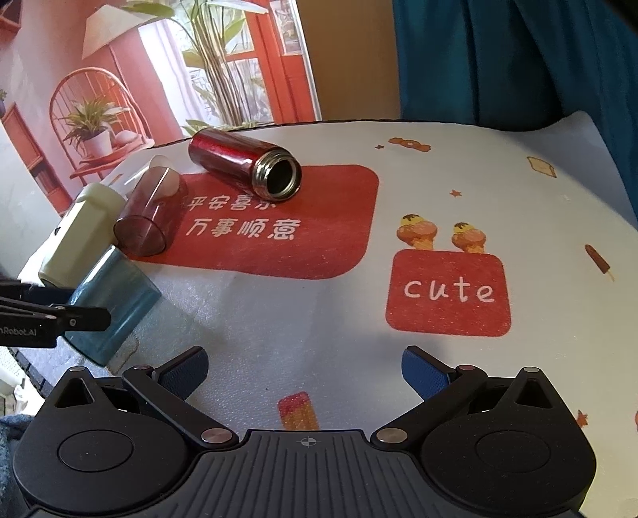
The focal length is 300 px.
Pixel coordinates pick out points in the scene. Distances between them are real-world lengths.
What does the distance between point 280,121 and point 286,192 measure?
1.550 feet

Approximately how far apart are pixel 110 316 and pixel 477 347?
0.265 meters

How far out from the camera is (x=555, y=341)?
6.12 inches

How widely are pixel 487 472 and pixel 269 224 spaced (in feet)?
0.914

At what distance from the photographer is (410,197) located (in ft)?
0.918

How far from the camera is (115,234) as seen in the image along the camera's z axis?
0.903ft

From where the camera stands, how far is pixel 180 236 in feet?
1.028

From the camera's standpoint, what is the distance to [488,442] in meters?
0.048

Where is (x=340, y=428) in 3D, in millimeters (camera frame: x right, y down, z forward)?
(19, 89, 162)

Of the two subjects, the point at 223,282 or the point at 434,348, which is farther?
the point at 223,282

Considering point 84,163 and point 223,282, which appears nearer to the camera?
point 223,282

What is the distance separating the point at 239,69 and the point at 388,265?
625 mm

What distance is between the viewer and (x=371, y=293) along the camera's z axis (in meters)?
0.218

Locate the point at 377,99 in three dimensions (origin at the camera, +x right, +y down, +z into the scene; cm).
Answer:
(12.7, -33.2, 47.0)

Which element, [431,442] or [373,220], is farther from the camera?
[373,220]

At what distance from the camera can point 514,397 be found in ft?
0.206

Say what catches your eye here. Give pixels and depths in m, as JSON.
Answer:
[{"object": "tabletop", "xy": [319, 319], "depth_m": 0.214}, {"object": "tablecloth", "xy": [279, 319], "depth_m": 0.220}]

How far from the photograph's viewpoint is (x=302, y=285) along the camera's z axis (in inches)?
9.31
